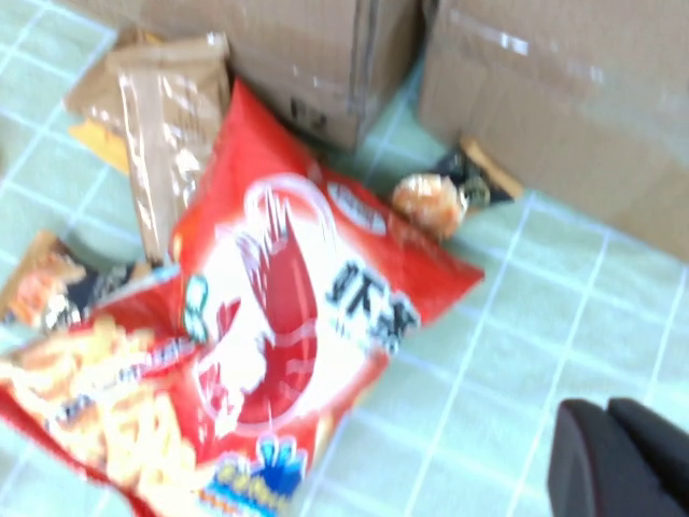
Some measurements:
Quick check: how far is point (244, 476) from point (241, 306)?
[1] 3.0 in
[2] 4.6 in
1

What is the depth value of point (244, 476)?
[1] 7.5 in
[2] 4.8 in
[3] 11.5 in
3

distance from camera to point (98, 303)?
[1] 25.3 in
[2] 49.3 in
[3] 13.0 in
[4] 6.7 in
3

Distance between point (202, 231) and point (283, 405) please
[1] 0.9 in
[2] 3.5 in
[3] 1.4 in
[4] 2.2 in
2

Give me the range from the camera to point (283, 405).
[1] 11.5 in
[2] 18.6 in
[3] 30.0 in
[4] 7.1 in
1

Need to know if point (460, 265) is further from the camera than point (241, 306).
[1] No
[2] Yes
2

